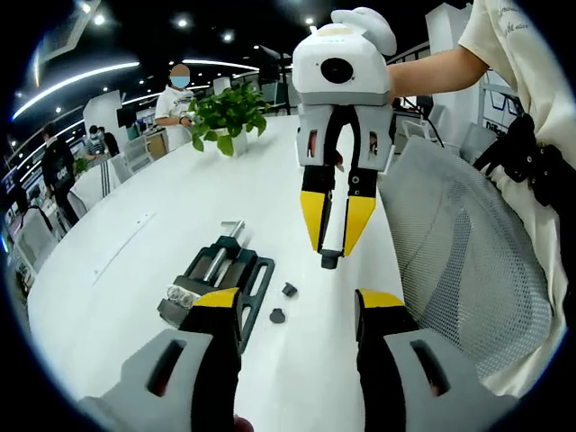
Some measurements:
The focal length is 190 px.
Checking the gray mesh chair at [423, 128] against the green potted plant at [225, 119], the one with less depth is the green potted plant.
